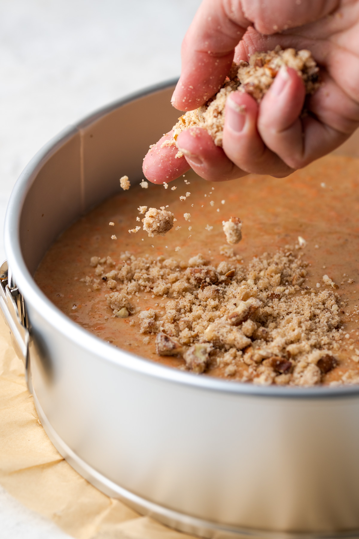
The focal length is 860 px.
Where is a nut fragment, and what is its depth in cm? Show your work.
Position in the image: (243, 311)
Endpoints: (229, 322), (259, 299)
Apparent span = sqrt((259 - 229)^2 + (322 - 299)^2) = 38 px
True span ≈ 1.7 cm
Depth = focal length * true span / apparent span = 860 * 1.7 / 38 = 38.5 cm
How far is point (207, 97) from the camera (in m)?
0.402
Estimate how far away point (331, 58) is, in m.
0.383
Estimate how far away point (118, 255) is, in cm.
46.8
